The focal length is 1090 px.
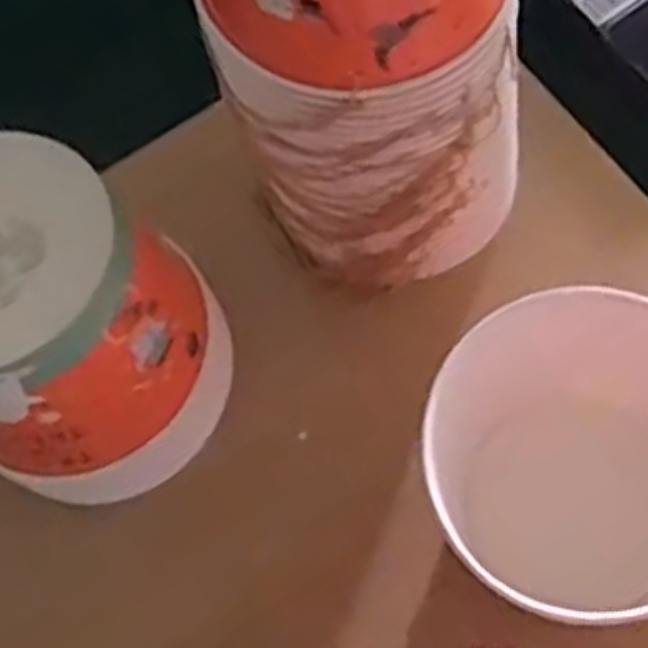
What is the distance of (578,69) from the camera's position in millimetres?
730

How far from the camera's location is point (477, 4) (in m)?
0.495

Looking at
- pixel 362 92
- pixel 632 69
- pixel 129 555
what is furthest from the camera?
pixel 129 555

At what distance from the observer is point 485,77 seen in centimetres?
53.8

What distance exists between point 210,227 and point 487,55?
0.400m

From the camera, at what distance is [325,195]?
2.008ft

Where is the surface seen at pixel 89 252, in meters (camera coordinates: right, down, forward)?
(-0.113, -0.035, 0.539)

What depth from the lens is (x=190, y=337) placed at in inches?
24.82

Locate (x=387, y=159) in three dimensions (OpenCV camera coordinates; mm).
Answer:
(33, -86, 564)

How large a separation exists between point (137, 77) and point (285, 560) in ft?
1.405

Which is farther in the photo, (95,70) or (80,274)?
(95,70)

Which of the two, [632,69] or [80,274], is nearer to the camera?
[80,274]

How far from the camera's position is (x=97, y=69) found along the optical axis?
940 millimetres

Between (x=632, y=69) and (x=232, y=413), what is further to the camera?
(x=232, y=413)

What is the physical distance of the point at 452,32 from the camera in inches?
19.49

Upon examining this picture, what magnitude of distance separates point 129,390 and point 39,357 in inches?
2.76

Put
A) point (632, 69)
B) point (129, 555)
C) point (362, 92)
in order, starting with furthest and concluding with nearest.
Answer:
1. point (129, 555)
2. point (632, 69)
3. point (362, 92)

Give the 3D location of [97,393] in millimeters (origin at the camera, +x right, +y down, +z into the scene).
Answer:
(-114, 35, 572)

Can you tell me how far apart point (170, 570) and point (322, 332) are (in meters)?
0.218

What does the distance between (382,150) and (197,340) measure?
16.4cm

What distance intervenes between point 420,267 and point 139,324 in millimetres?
190

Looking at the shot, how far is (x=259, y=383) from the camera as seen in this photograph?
0.899m

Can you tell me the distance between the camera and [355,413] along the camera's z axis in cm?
91.4
